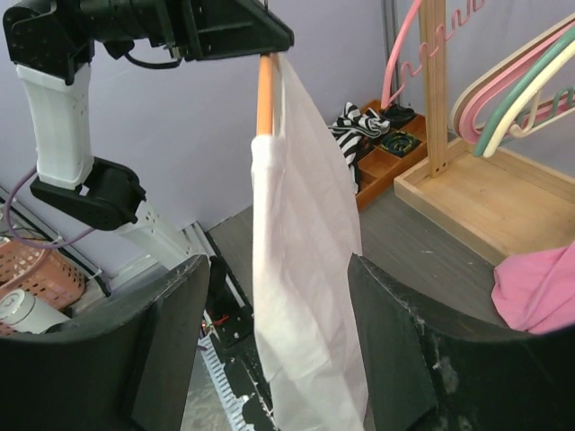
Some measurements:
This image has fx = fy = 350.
- In the left-right direction, how far is the cloth near (306, 217) from the fingers in cm? No need to be exact.
= right 2
- how far forward must the claw go to be level with the cloth near (306, 217)
Answer in cm. No need to be exact.
= 10
